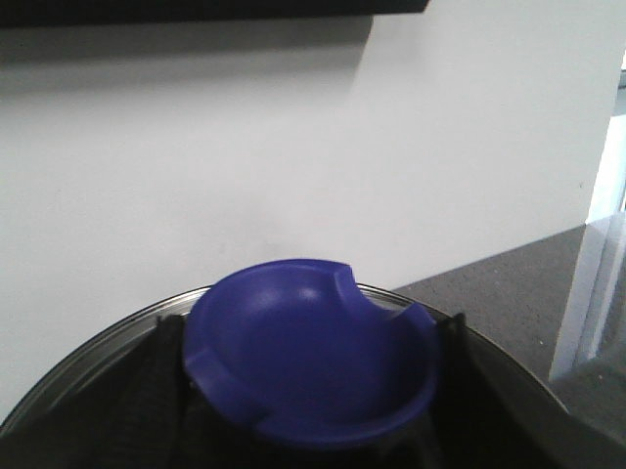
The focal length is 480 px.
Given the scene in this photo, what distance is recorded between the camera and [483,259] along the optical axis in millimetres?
608

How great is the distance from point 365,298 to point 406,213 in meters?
0.393

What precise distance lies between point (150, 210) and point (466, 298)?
0.347 m

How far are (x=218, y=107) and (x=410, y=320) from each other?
0.299 m

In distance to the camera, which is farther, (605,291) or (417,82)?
(605,291)

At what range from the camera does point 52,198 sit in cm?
34.0

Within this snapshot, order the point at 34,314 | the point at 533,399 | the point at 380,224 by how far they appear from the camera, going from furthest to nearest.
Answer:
the point at 380,224, the point at 34,314, the point at 533,399

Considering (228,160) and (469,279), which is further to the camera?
(469,279)

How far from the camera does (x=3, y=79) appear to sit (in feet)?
0.997

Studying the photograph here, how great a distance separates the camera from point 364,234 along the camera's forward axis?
494 millimetres

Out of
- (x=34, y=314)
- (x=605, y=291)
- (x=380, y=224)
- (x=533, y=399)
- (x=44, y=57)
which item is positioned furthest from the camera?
(x=605, y=291)

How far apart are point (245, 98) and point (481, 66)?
0.836 ft

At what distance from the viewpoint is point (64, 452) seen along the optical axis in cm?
6.4

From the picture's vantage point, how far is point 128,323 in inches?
8.03

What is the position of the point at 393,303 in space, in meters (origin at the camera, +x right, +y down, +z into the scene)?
(0.035, 0.039, 0.211)

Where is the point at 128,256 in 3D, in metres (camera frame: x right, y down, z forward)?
(-0.145, 0.032, 0.381)

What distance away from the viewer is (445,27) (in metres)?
0.453

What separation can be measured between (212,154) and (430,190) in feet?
0.804

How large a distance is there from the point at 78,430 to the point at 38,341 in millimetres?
356

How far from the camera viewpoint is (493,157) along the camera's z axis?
0.545 metres

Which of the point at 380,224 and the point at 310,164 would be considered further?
the point at 380,224

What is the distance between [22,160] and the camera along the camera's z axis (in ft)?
1.062

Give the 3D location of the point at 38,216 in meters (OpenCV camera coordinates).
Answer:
(-0.192, 0.001, 0.339)
